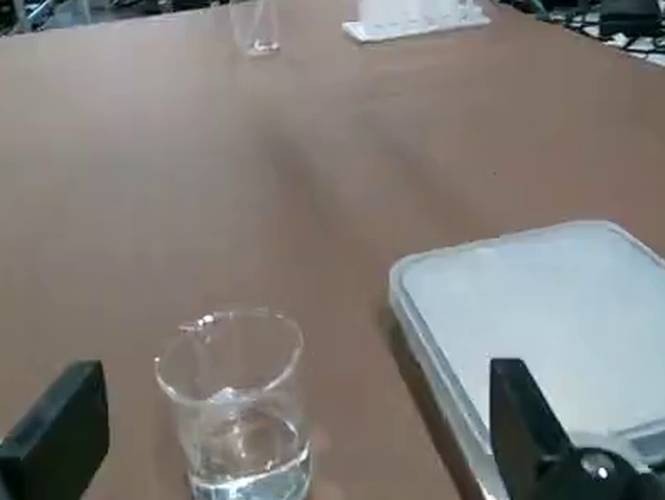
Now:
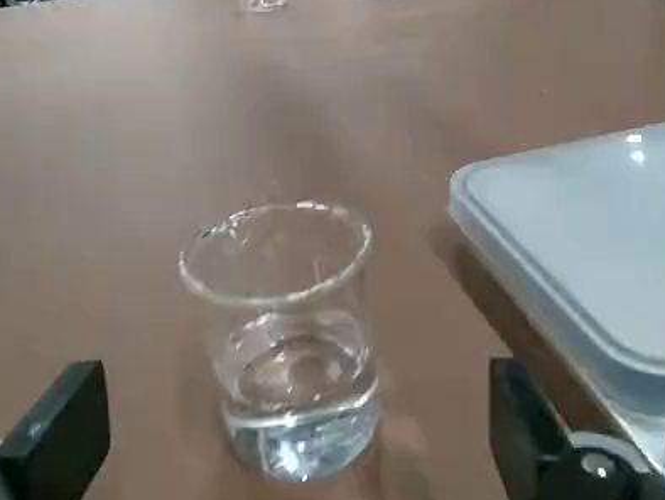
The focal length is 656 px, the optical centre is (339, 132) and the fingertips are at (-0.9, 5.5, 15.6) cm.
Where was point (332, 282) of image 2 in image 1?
[272, 383]
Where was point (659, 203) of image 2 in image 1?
[553, 306]
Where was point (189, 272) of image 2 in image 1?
[162, 378]
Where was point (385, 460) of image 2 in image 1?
out of view
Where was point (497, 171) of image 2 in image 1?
[429, 266]
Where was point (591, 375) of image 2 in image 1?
[471, 458]
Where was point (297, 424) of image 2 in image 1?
[244, 487]
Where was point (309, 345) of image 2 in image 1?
[260, 419]
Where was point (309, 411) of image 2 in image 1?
[256, 476]
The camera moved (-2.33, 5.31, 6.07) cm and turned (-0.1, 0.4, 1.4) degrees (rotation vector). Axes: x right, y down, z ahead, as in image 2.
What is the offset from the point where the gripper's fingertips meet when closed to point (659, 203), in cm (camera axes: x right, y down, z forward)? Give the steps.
In image 1: (553, 306)
Lens distortion: small
Without the rotation = (553, 306) rotated by (0.1, -0.4, -1.4) degrees = (552, 299)
Parallax in x = 552 − 659 = -107 px
Pixels from centre = 552 − 339 = 213 px
Depth = (focal length × move right − pixels from centre × move ahead) / parallax = (656 × (-2.33) − 213 × 6.07) / (-107) = (-1528.48 − 1292.91) / (-107) = -2821.39 / (-107) = 26.4 cm
Right of the camera = (x − centre x) × depth / focal length = (659 − 339) × 26.4 / 656 = 12.9 cm
Down from the camera = (y − centre y) × depth / focal length = (203 − 132) × 26.4 / 656 = 2.9 cm
From the fingertips = (right, down, depth) − fingertips = (12.9, 2.9, 26.4) − (-0.9, 5.5, 15.6) = (13.8, -2.6, 10.8) cm
If I closed now, would that point be between the fingertips? no
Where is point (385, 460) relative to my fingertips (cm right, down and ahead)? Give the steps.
In image 1: out of view, so can't triangulate
Depth by eye ≈ 20.7 cm
Right of the camera = (x − centre x) × depth / focal length = (385 − 339) × 20.7 / 656 = 1.5 cm
Down from the camera = (y − centre y) × depth / focal length = (460 − 132) × 20.7 / 656 = 10.3 cm
From the fingertips = (right, down, depth) − fingertips = (1.5, 10.3, 20.7) − (-0.9, 5.5, 15.6) = (2.4, 4.8, 5.1) cm
If I closed now, would that point be between the fingertips? no
